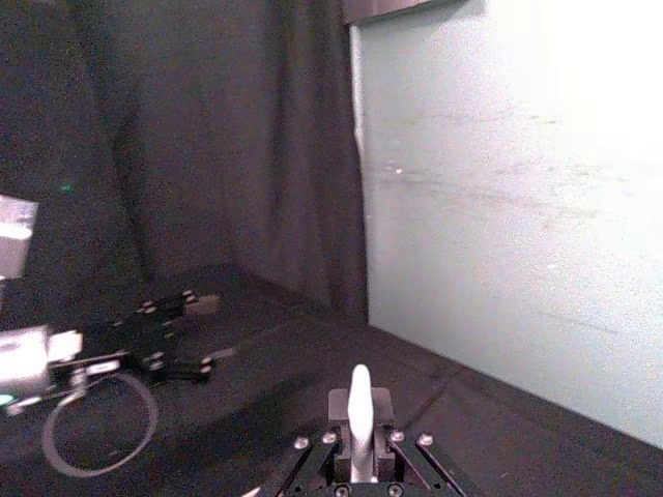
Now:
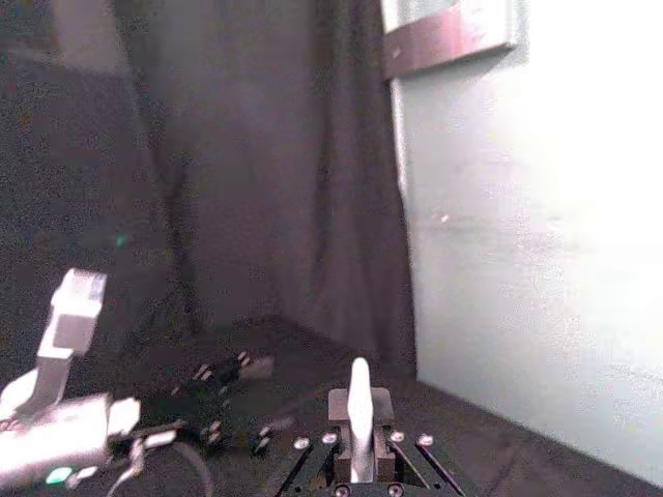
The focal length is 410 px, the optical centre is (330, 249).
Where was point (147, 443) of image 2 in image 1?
[89, 371]
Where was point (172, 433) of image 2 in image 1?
[115, 362]
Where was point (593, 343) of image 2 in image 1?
[526, 290]
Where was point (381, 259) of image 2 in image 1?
[336, 210]
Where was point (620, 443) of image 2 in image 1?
[542, 379]
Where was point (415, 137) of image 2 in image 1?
[373, 86]
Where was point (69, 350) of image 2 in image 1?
[1, 276]
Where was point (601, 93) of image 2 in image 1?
[549, 49]
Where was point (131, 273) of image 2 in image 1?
[76, 218]
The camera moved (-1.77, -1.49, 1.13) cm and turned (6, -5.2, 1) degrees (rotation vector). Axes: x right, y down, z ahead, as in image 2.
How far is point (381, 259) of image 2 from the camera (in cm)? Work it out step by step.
In image 1: (336, 210)
Lens distortion: small
With the camera's turn undone = (336, 210) rotated by (-6, 5.2, -1) degrees = (373, 253)
Parallax in x = 373 - 381 = -8 px, too small to triangulate
Estimated depth: about 91.3 cm
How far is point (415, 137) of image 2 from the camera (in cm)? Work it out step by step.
In image 1: (373, 86)
Lens distortion: small
With the camera's turn undone = (373, 86) rotated by (-6, 5.2, -1) degrees = (406, 131)
Parallax in x = 406 - 415 = -9 px, too small to triangulate
Estimated depth: about 85.9 cm
